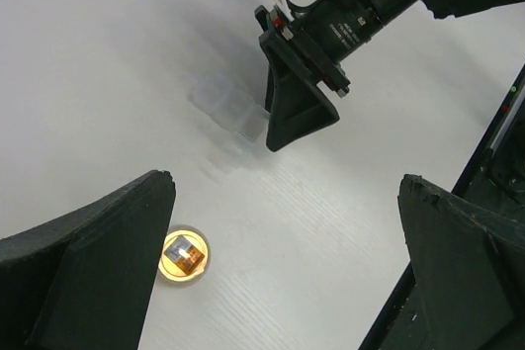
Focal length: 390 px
Would the gripper have to move left or right to meet the amber vial located at (184, 256)?
Options: right | left
left
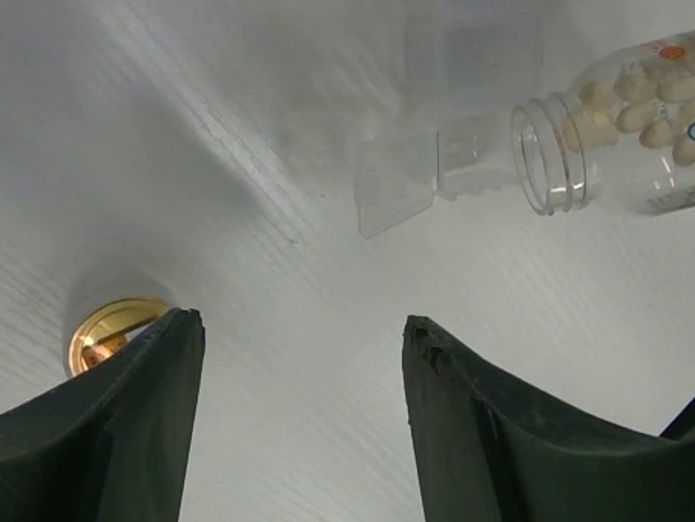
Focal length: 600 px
Would the gripper have to move left or right to meet the gold cap located at (105, 330)?
Options: right | left
left
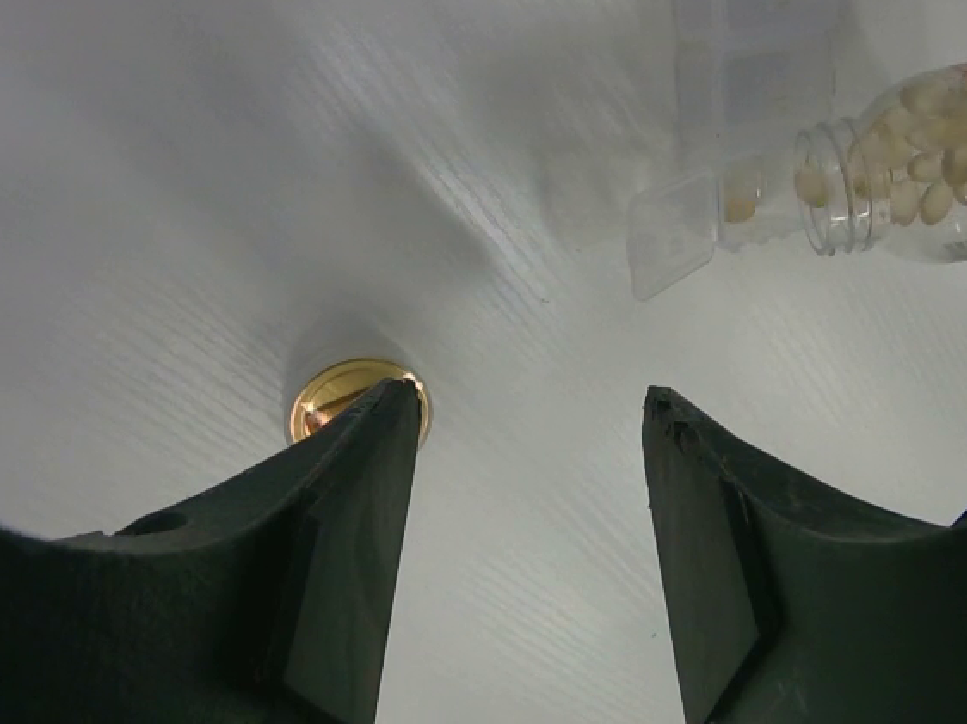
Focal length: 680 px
Would the gripper have to move left or right to meet the box located at (749, 19)?
Options: left | right
right
